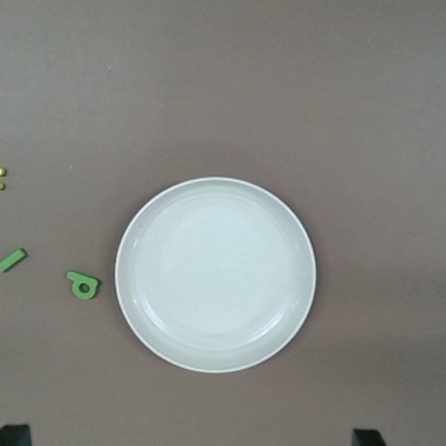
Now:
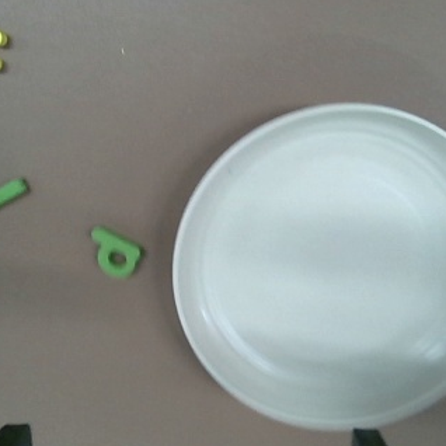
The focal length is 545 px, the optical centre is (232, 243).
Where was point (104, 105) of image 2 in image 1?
[64, 199]
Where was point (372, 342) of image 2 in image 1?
[247, 316]
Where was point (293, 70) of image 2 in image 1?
[169, 163]
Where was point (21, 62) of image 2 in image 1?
[13, 182]
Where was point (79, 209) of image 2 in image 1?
[58, 262]
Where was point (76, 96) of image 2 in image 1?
[47, 196]
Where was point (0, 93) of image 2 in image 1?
[3, 201]
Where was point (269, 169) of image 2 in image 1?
[164, 221]
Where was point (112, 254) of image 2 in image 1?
[81, 285]
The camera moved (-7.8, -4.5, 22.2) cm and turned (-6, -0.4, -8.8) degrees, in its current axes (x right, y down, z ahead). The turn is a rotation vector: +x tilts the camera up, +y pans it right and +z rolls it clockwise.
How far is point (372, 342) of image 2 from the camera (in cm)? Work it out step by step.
Match in image 1: (247, 316)
Lens distortion: small
Corrected for the turn = (247, 316) rotated by (6, 0.4, 8.8) degrees = (244, 260)
Parallax in x = 244 − 372 = -128 px
Pixels from centre = 244 − 232 = 12 px
Depth = (focal length × move right − pixels from centre × move ahead) ÷ parallax = (545 × (-7.8) − 12 × 22.2) ÷ (-128) = (-4251 − 266.4) ÷ (-128) = -4517.4 ÷ (-128) = 35.3 cm
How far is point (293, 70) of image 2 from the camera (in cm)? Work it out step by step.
Match in image 1: (169, 163)
Lens distortion: small
Corrected for the turn = (169, 163) rotated by (6, 0.4, 8.8) degrees = (189, 95)
Parallax in x = 189 − 293 = -104 px
Pixels from centre = 189 − 232 = -43 px
Depth = (focal length × move right − pixels from centre × move ahead) ÷ parallax = (545 × (-7.8) − (-43) × 22.2) ÷ (-104) = (-4251 − (-954.6)) ÷ (-104) = -3296.4 ÷ (-104) = 31.7 cm
